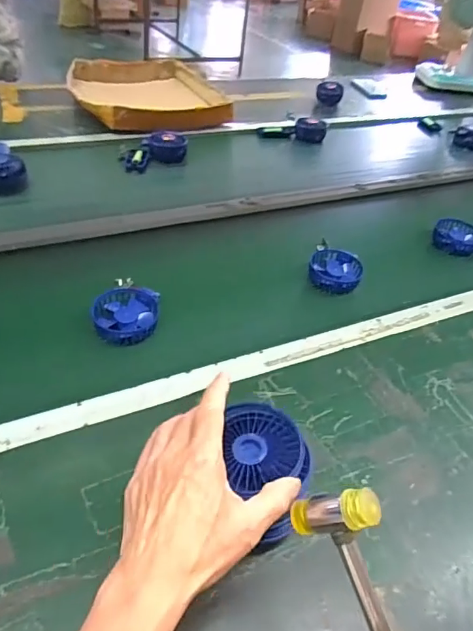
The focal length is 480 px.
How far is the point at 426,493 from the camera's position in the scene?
0.504 m

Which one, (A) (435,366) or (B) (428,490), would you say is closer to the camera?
(B) (428,490)

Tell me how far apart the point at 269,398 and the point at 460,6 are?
1707 mm

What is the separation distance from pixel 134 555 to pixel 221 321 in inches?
26.88

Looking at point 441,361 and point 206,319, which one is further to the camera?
point 206,319

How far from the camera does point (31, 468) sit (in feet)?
1.556

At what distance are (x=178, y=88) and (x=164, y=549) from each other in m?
1.342

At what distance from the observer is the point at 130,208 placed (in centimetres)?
109.8

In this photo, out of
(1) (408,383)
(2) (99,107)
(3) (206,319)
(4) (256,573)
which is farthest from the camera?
(2) (99,107)

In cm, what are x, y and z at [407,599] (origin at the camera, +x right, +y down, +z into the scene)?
(15.3, 25.3, 42.8)

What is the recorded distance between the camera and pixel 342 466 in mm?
518

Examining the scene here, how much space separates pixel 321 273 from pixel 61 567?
53.6cm

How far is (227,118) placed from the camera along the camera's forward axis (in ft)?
4.110

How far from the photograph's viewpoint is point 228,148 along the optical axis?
4.054ft

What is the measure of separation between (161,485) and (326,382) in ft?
1.049

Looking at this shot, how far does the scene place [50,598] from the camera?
15.67 inches

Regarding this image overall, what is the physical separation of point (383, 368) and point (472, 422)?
0.120 metres

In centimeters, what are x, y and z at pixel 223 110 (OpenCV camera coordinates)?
(-3.5, -52.9, 124.1)

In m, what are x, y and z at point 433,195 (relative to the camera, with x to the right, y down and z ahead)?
(0.459, -0.280, 1.120)

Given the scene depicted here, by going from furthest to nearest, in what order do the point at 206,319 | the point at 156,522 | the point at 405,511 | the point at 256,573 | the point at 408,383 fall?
the point at 206,319 → the point at 408,383 → the point at 405,511 → the point at 256,573 → the point at 156,522

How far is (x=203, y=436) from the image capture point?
1.117 ft

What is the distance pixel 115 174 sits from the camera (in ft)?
3.456

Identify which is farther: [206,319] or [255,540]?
[206,319]
